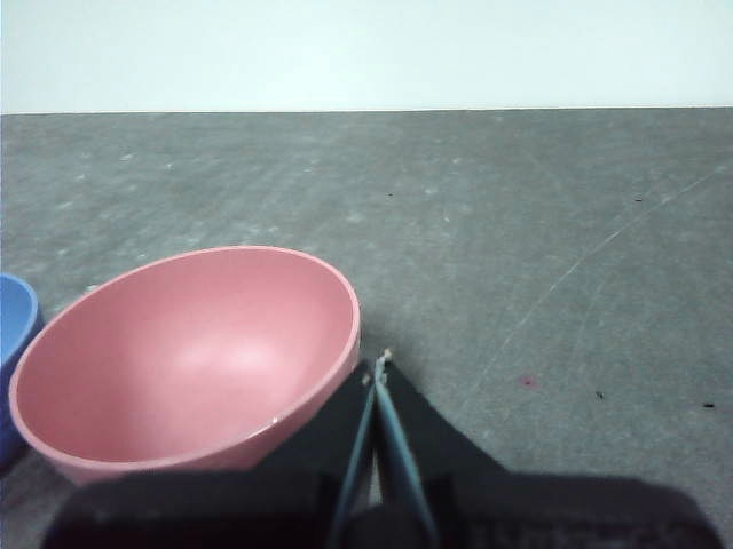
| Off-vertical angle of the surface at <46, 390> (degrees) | 19 deg |
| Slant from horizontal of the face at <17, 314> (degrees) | 71 deg |
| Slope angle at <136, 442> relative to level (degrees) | 47 deg |
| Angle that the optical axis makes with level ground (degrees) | 33 deg |
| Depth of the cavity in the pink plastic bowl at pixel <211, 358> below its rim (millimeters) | 74mm |
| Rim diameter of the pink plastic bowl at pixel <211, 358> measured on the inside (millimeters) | 147mm |
